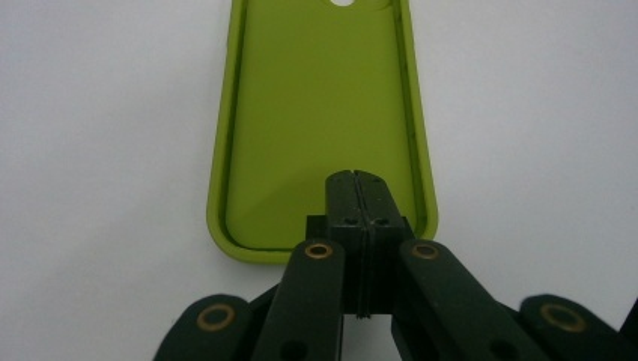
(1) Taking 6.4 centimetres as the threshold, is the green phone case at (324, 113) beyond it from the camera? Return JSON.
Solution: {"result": true}
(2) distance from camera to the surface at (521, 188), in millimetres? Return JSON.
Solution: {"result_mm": 127}
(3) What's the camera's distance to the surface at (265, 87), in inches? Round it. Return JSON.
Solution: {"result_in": 5}
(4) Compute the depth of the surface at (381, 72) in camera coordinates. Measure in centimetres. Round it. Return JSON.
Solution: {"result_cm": 14}
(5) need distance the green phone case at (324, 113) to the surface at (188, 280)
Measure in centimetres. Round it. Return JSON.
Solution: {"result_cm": 8}
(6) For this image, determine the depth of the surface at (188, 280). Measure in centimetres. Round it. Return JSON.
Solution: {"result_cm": 11}
